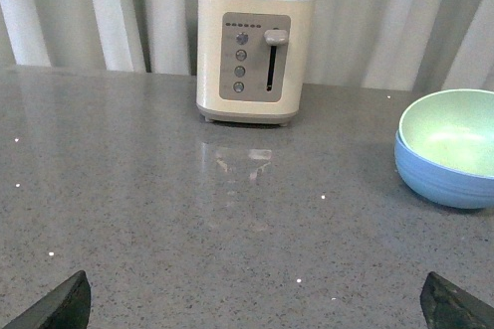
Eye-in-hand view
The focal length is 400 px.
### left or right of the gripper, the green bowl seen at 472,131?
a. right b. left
a. right

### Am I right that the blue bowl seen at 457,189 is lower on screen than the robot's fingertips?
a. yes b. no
b. no

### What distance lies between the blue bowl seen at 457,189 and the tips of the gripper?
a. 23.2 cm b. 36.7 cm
b. 36.7 cm

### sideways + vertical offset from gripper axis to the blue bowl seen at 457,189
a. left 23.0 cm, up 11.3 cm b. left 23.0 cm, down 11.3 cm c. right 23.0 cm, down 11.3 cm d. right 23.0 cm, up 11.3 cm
c. right 23.0 cm, down 11.3 cm

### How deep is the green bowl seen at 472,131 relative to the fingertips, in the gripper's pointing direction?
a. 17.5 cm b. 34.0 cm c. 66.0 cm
b. 34.0 cm

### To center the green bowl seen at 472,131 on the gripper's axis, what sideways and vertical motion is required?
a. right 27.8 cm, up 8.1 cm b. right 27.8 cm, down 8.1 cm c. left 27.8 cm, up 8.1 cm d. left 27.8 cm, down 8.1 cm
b. right 27.8 cm, down 8.1 cm

